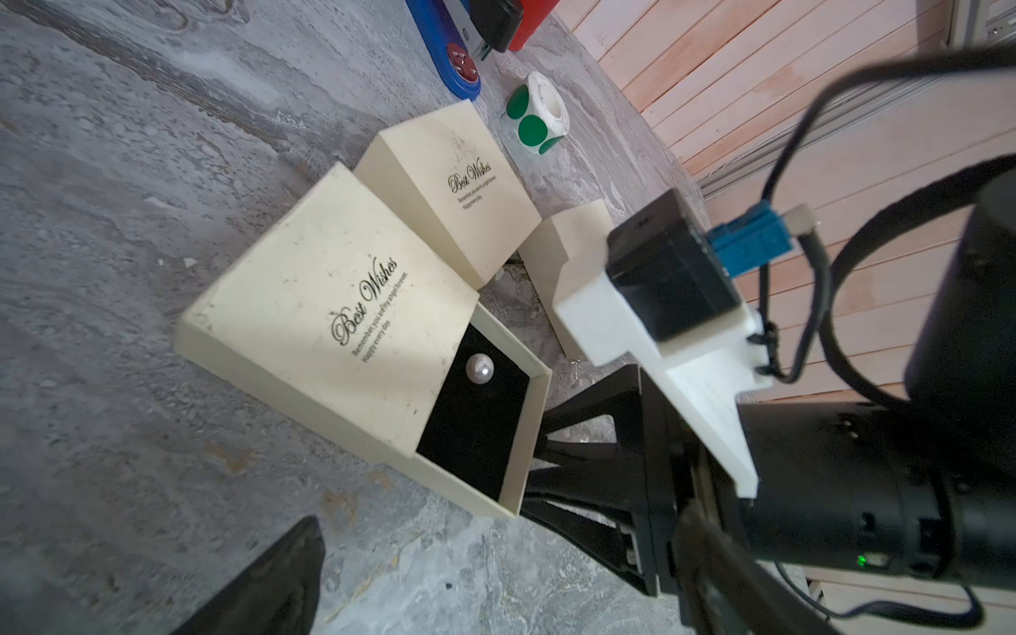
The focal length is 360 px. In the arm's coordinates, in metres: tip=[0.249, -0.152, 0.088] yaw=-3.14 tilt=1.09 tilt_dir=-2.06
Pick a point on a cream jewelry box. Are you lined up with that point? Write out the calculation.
Cream jewelry box: pixel (329, 307)
Going straight down, the gripper lands at: (376, 516)
Offset right in the picture ~ -0.042 m
Offset up in the picture ~ 0.062 m
Picture right, in the arm's axes = (cos(yaw), sin(yaw)) = (cos(-3.14), sin(-3.14)) = (-1.000, -0.002)
Picture up, in the arm's axes = (-sin(yaw), cos(yaw)) = (0.002, -1.000)
Move = offset right * picture right + offset up * picture up = -0.042 * (-1.000, -0.002) + 0.062 * (0.002, -1.000) = (0.042, -0.062) m
Target = tip + move = (0.249, -0.152) + (0.042, -0.062) = (0.291, -0.214) m
Distance to move = sqrt(0.042**2 + (-0.062)**2) = 0.075 m
Lined up (within 0.02 m)? 0.075 >= 0.02, so no
